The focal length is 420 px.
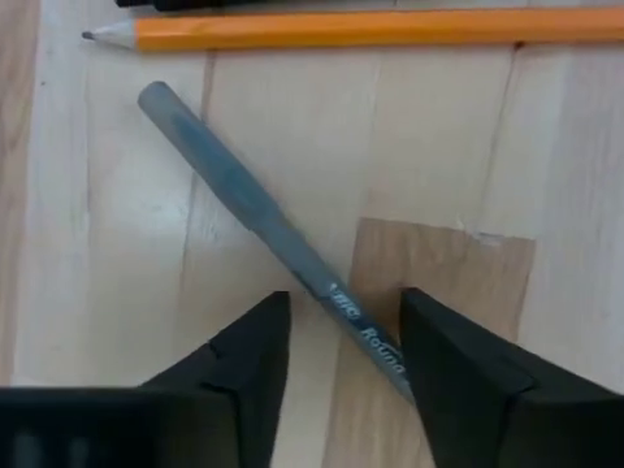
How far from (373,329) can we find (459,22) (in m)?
0.064

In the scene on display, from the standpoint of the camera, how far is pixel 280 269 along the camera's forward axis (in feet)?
0.299

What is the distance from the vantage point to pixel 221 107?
8.8 cm

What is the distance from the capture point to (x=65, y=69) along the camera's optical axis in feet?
0.290

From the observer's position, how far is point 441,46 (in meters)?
0.085

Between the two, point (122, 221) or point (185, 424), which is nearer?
point (185, 424)

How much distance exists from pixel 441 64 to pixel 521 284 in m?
0.049

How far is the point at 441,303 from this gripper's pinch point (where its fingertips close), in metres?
0.027

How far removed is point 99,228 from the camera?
0.298ft

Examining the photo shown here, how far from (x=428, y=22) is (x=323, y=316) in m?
0.064

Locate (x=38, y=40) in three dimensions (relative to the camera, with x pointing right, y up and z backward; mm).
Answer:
(-58, 41, -88)

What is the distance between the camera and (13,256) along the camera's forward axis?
93 mm

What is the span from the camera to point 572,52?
8.4 cm

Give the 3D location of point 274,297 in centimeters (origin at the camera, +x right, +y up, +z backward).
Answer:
(-0.8, -1.4, -9.5)

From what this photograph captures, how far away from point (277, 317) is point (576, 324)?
0.209 feet

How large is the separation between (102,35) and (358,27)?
0.053 meters

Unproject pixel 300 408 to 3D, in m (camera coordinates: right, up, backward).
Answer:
(-0.003, -0.040, -0.095)

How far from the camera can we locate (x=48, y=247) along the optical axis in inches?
3.62

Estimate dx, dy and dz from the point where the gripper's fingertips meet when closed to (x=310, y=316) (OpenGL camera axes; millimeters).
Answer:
(-10, 2, 17)

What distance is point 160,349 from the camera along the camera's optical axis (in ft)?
0.312

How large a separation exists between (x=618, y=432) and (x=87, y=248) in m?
0.095

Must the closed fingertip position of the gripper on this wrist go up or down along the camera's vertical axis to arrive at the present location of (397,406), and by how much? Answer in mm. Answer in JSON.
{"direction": "down", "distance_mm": 19}

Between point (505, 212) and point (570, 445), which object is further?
point (505, 212)

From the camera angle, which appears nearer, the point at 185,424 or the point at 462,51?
the point at 185,424

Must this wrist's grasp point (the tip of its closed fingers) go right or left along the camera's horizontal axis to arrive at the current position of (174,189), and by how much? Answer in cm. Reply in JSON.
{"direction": "left", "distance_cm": 3.9}
